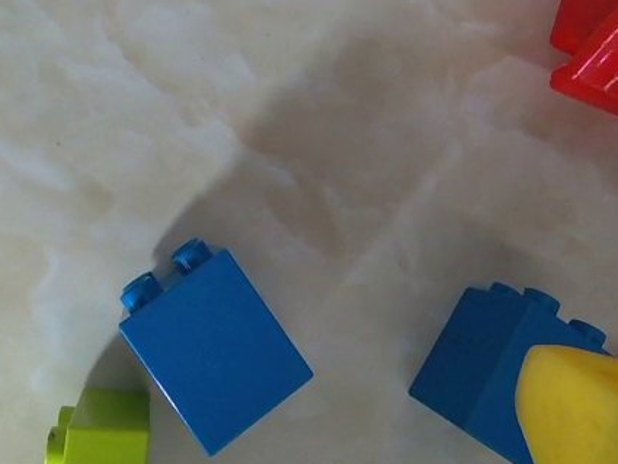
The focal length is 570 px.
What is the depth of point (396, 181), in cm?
18.1
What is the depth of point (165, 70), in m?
0.17
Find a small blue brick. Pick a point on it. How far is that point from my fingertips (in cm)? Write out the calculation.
Where the fingertips would meet: at (233, 372), depth ≈ 9.4 cm
Small blue brick: at (213, 349), depth ≈ 13.7 cm
Ahead = object depth − fingertip depth = 13.7 − 9.4 = 4.3 cm
Right of the fingertips ≈ -0.5 cm
Down from the fingertips ≈ 1.0 cm
Distance = √(ahead² + right² + down²) = √(4.3² + (-0.5)² + 1.0²) = 4.4 cm
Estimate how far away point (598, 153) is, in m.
0.19
